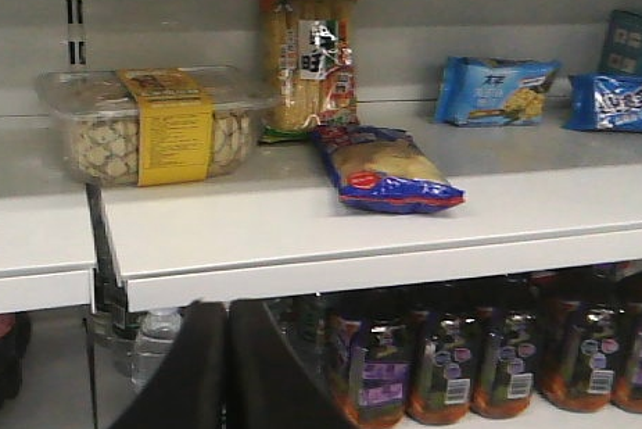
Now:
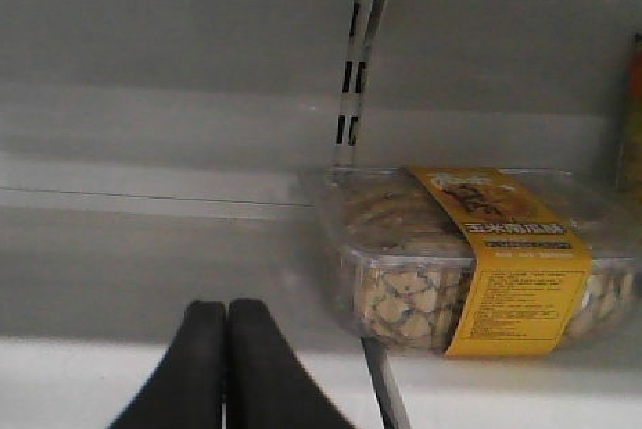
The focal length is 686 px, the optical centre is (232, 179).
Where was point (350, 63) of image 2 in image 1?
[70, 0]
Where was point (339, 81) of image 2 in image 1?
[64, 14]
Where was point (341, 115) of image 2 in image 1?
[71, 41]
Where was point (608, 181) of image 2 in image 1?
[261, 74]
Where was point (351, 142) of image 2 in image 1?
[82, 62]
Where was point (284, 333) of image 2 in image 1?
[30, 187]
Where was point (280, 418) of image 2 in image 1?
on the gripper
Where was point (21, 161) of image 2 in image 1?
out of view
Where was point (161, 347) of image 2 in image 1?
out of view
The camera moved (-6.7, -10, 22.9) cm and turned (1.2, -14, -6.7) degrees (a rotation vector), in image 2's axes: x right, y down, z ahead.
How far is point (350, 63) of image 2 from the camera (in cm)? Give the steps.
In image 1: (70, 0)
Lens distortion: small
Corrected for the turn = (70, 0) rotated by (-1.2, 14, 6.7) degrees = (261, 12)
Disparity in x = 261 - 350 = -89 px
Pixels from centre = 261 - 232 = 29 px
Depth = (focal length × move right - pixels from centre × move ahead) / disparity = (686 × (-6.7) - 29 × 22.9) / (-89) = (-4596.2 - 664.1) / (-89) = -5260.3 / (-89) = 59.1 cm
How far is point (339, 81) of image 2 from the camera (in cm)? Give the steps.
In image 1: (64, 14)
Lens distortion: small
Corrected for the turn = (64, 14) rotated by (-1.2, 14, 6.7) degrees = (254, 25)
Disparity in x = 254 - 339 = -85 px
Pixels from centre = 254 - 232 = 22 px
Depth = (focal length × move right - pixels from centre × move ahead) / disparity = (686 × (-6.7) - 22 × 22.9) / (-85) = (-4596.2 - 503.8) / (-85) = -5100 / (-85) = 60.0 cm
